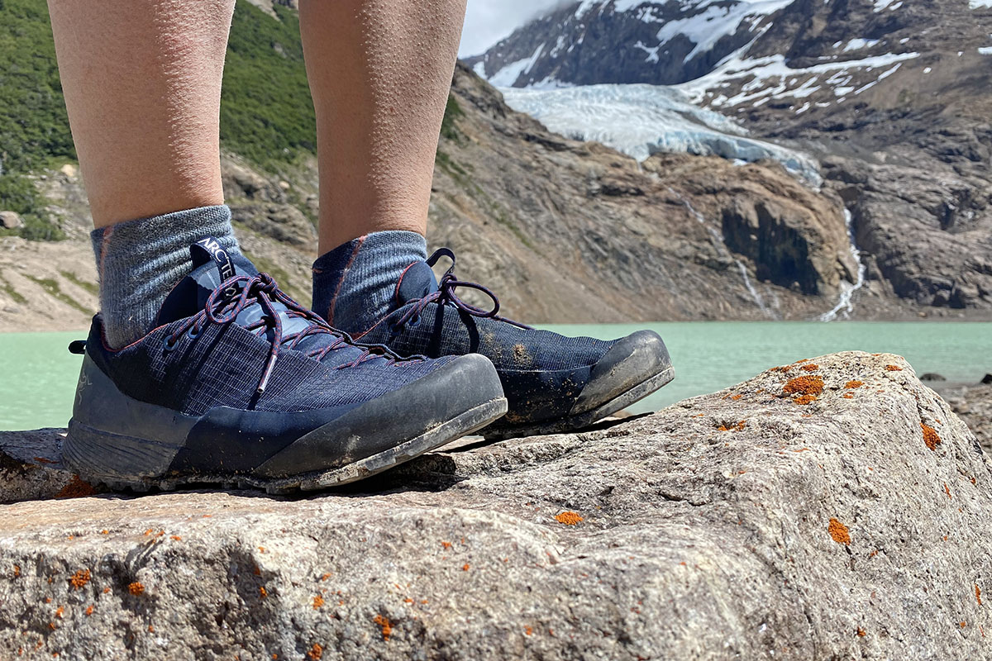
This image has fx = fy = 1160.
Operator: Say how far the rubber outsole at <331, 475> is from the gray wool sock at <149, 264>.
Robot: 17.5 centimetres
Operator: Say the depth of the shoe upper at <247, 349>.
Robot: 71.3 centimetres
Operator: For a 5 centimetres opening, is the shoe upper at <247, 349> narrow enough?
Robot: no
